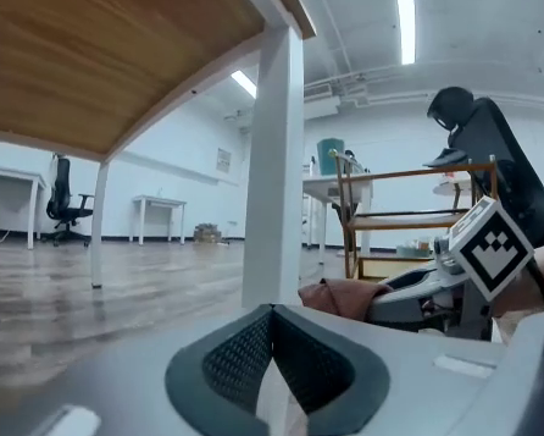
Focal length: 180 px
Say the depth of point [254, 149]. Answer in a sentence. It's 0.20 meters away.
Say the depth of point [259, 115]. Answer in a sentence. It's 0.21 meters away.
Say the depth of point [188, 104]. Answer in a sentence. It's 3.41 meters away.
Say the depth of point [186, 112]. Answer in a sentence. It's 3.39 meters away.
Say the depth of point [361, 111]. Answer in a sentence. It's 3.45 meters away.
